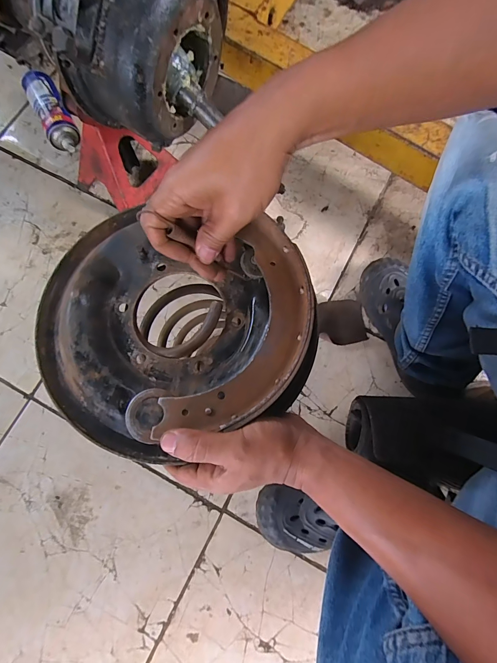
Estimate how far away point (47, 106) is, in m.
0.670
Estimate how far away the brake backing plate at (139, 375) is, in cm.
31.0
